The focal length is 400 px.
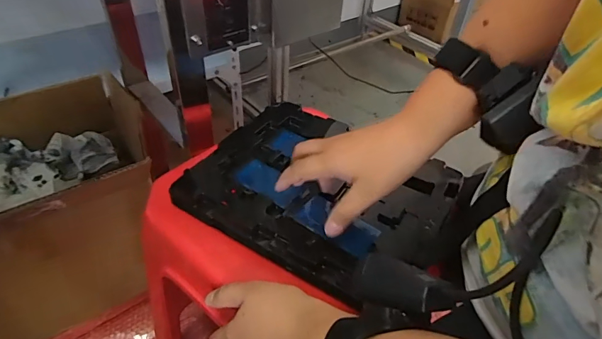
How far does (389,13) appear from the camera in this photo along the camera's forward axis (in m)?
2.150

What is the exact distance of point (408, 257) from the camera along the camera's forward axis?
1.317 ft

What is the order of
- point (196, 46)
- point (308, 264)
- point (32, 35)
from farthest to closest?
point (32, 35) > point (196, 46) > point (308, 264)

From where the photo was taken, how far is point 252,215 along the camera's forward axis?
421 millimetres

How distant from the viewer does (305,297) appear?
33.3 centimetres

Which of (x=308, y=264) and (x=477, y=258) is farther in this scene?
(x=308, y=264)

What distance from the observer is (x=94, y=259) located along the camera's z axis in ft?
2.445

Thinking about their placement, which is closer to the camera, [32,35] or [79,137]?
[79,137]

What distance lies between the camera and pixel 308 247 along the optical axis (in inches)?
15.08

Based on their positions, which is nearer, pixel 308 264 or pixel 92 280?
pixel 308 264

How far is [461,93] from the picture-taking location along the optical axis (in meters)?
0.307

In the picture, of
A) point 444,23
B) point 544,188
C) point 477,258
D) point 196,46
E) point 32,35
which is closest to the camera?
point 544,188

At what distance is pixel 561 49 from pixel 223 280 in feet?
1.088

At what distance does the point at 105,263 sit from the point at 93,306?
10.2cm

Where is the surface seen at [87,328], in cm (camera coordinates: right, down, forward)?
(-43.5, 32.3, 81.3)

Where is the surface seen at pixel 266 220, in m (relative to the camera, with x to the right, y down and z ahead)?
(-0.036, 0.053, 0.416)

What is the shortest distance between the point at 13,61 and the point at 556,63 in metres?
1.196

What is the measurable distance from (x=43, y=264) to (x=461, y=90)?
0.720 meters

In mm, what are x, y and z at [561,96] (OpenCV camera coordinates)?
(131, -36, 199)

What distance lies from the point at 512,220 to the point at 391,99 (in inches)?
51.14

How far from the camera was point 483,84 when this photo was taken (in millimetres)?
297

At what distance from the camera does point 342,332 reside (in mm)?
263

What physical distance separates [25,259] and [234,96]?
641 mm
